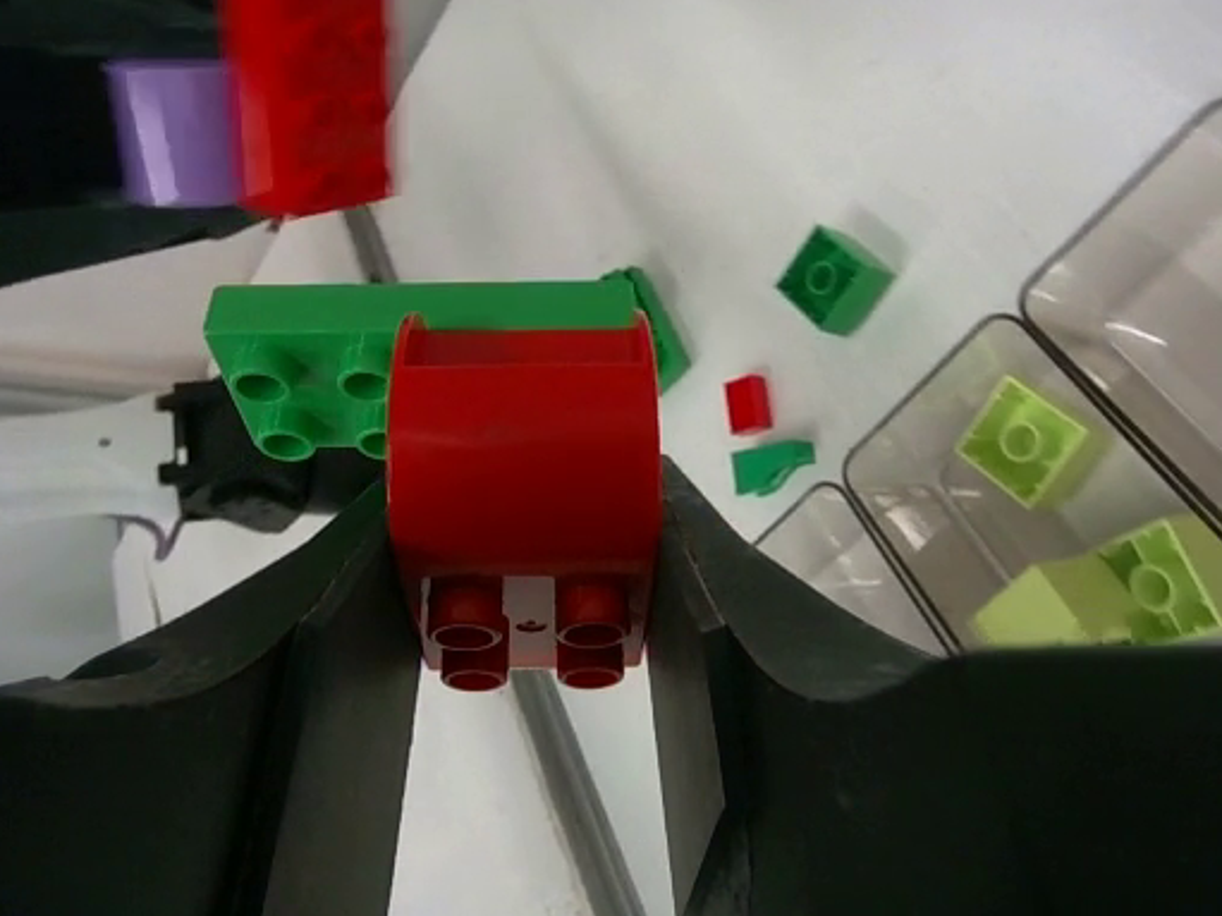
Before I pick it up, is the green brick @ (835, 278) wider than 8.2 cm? No.
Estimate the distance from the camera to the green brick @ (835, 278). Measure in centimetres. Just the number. 37.2
